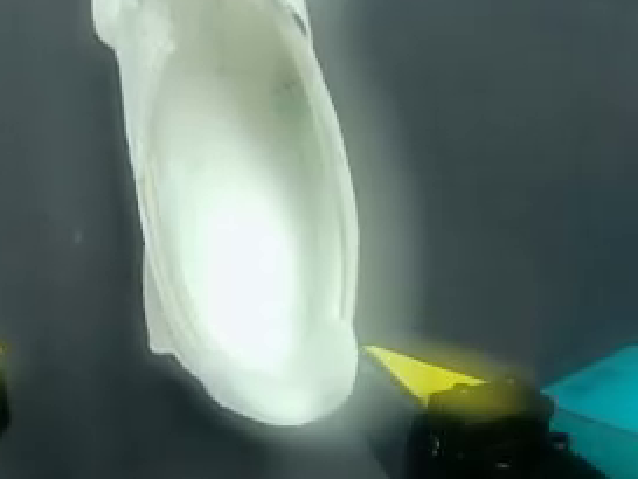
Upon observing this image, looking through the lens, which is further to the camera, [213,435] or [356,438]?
[356,438]

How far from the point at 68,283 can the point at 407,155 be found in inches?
7.82

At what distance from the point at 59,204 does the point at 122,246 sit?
40 mm

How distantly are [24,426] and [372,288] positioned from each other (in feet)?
0.669

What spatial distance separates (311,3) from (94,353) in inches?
9.06

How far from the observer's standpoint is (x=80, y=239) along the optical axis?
228mm

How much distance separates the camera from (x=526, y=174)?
0.309m

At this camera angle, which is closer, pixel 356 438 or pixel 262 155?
pixel 262 155

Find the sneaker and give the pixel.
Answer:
(230, 146)

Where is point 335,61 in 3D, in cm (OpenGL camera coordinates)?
(1.2, 9.9, -26.9)

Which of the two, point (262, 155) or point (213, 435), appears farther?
point (213, 435)

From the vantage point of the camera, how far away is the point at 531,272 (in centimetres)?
30.9

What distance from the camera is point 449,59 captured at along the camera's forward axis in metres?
0.293

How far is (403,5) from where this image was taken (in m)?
0.284

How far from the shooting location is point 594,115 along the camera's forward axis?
1.095 ft

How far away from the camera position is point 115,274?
0.764 ft

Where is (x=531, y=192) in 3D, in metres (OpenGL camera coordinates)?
(0.145, 0.026, -0.309)

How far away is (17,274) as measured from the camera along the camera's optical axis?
218mm
